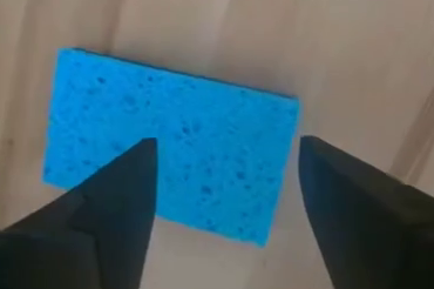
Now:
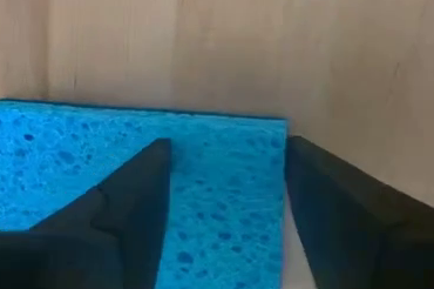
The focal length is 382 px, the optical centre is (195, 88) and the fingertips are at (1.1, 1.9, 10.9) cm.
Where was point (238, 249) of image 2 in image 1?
[249, 187]
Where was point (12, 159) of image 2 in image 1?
[82, 95]
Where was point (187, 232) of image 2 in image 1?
[213, 169]
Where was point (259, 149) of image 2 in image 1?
[280, 115]
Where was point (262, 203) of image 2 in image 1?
[273, 154]
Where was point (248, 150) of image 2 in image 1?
[271, 115]
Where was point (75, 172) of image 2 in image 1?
[134, 112]
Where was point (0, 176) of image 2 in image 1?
[67, 108]
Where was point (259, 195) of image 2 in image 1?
[273, 148]
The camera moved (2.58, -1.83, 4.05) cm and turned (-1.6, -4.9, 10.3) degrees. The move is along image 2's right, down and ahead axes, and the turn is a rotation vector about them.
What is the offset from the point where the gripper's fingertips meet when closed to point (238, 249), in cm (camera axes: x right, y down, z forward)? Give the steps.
Same point in image 1: (249, 187)
Lens distortion: small
Corrected for the turn = (249, 187) rotated by (1.6, 4.9, -10.3) degrees = (298, 163)
Parallax in y = 163 − 249 = -86 px
Pixels from centre = 163 − 88 = 75 px
Depth = (focal length × move down − pixels from centre × move ahead) ÷ parallax = (382 × (-1.83) − 75 × 4.05) ÷ (-86) = (-699.06 − 303.75) ÷ (-86) = -1002.81 ÷ (-86) = 11.7 cm
Right of the camera = (x − centre x) × depth ÷ focal length = (238 − 195) × 11.7 ÷ 382 = 1.3 cm
Down from the camera = (y − centre y) × depth ÷ focal length = (249 − 88) × 11.7 ÷ 382 = 4.9 cm
Offset = (right, down, depth) − fingertips = (1.3, 4.9, 11.7) − (1.1, 1.9, 10.9) = (0.2, 3.0, 0.8) cm
Between the fingers? no
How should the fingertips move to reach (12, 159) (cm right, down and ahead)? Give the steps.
Same point in image 1: (82, 95)
Lens distortion: small
Corrected for the turn = (82, 95) rotated by (1.6, 4.9, -10.3) degrees = (119, 101)
Parallax in x = 119 − 12 = 107 px
Pixels from centre = 119 − 195 = -76 px
Depth = (focal length × move right − pixels from centre × move ahead) ÷ parallax = (382 × 2.58 − (-76) × 4.05) ÷ 107 = (985.56 − (-307.8)) ÷ 107 = 1293.36 ÷ 107 = 12.1 cm
Right of the camera = (x − centre x) × depth ÷ focal length = (12 − 195) × 12.1 ÷ 382 = -5.8 cm
Down from the camera = (y − centre y) × depth ÷ focal length = (159 − 88) × 12.1 ÷ 382 = 2.2 cm
Offset = (right, down, depth) − fingertips = (-5.8, 2.2, 12.1) − (1.1, 1.9, 10.9) = (-6.9, 0.3, 1.2) cm
Between the fingers? no
